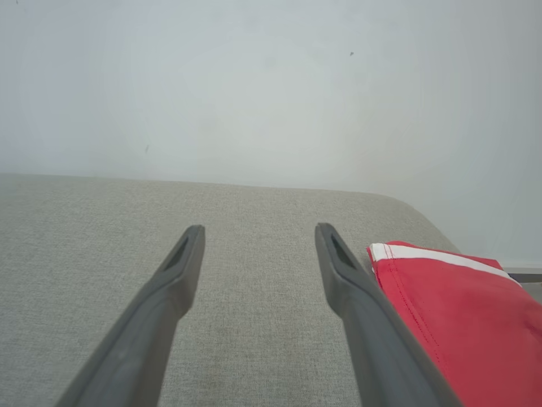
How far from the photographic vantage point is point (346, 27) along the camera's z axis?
48.2 centimetres

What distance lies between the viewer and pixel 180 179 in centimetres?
58.9

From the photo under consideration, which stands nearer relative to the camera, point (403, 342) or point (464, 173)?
point (403, 342)

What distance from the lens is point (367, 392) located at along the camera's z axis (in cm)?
6.1

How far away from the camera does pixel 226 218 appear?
33.6 cm

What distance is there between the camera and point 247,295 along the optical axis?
23.4cm

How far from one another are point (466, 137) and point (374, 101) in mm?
215

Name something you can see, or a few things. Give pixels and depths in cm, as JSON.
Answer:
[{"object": "red garment", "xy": [473, 328], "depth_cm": 19.2}]

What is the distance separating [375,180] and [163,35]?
0.486 m

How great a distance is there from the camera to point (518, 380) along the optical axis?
164 mm

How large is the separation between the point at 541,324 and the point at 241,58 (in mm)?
528

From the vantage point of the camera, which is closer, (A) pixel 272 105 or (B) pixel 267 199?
(B) pixel 267 199

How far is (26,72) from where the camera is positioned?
490mm

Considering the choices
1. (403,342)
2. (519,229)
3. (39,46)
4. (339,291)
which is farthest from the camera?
(519,229)

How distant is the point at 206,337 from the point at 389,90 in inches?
20.71

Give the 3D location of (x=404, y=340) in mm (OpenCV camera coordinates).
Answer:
(31, 32, 61)

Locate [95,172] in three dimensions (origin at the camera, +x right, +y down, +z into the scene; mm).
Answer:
(-367, -64, 576)

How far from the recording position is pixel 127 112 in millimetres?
528
